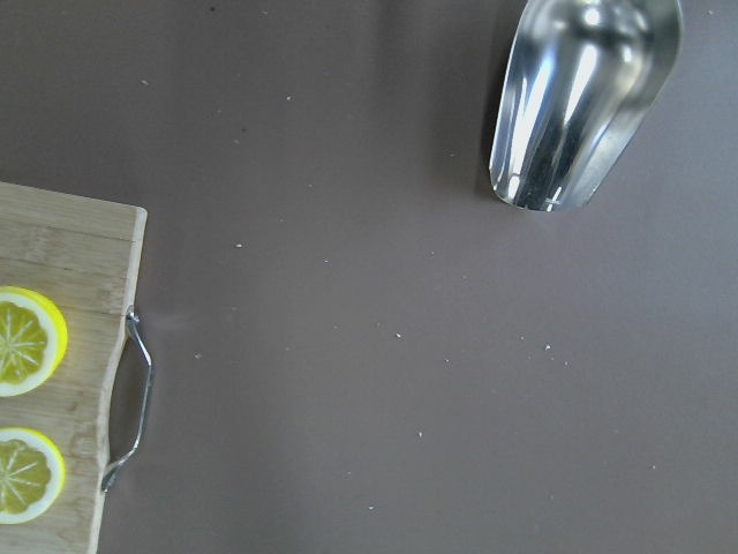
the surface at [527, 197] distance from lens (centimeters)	33.9
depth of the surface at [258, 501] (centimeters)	35.1
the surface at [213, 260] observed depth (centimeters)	33.5
